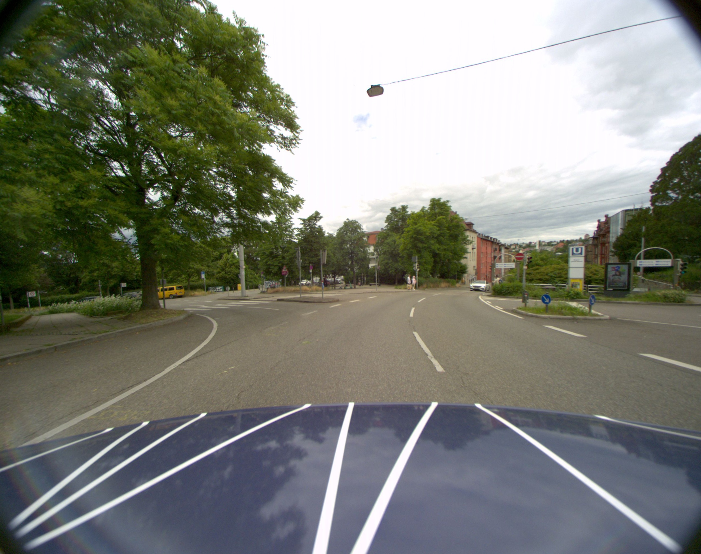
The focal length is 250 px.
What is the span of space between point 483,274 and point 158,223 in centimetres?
7492

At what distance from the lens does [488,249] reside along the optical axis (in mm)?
74092

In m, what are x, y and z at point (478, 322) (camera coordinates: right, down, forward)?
(4.59, 1.55, 8.94)

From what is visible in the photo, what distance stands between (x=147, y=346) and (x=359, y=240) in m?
26.6

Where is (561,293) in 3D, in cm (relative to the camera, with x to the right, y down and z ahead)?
(1544, 100, 1814)

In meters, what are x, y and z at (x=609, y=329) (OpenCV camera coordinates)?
(8.08, 1.57, 7.73)

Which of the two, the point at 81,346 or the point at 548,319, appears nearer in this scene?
the point at 81,346

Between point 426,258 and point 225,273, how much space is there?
129ft

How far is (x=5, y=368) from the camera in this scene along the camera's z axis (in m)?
4.56

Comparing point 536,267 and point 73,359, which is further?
point 536,267

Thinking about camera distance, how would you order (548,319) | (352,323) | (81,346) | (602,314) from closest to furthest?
(81,346) → (352,323) → (548,319) → (602,314)

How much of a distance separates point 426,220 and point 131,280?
2074 inches

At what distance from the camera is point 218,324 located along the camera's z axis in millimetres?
9121

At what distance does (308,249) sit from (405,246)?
12413 millimetres

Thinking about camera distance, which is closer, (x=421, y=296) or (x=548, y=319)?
(x=548, y=319)

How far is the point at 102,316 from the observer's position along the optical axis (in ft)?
46.8

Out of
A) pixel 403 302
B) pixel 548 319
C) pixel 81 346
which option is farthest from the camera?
pixel 403 302

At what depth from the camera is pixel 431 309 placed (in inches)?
496

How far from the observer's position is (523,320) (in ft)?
30.8

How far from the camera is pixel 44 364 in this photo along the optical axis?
498 cm

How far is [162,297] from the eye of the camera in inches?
487

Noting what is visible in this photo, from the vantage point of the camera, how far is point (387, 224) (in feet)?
168

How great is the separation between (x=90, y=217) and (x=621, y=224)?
91.4 m
